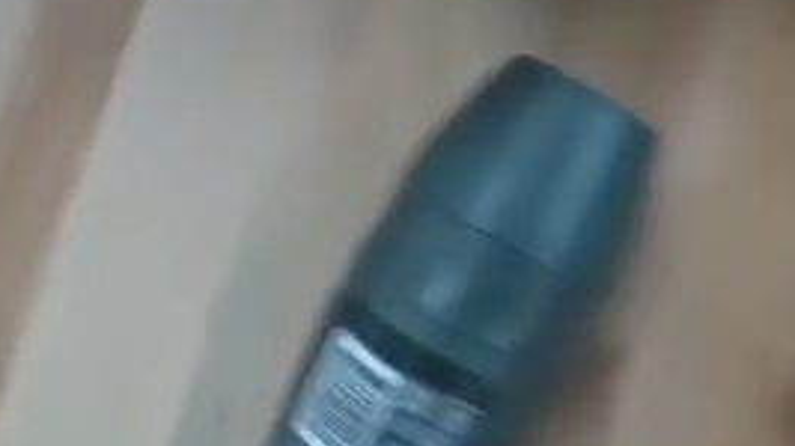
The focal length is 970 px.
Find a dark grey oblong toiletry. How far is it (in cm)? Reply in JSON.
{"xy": [486, 263], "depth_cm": 16.8}
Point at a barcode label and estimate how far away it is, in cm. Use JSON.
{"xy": [352, 390], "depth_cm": 17.1}
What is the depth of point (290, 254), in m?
0.213
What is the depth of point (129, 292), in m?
0.219
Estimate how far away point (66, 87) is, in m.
0.231
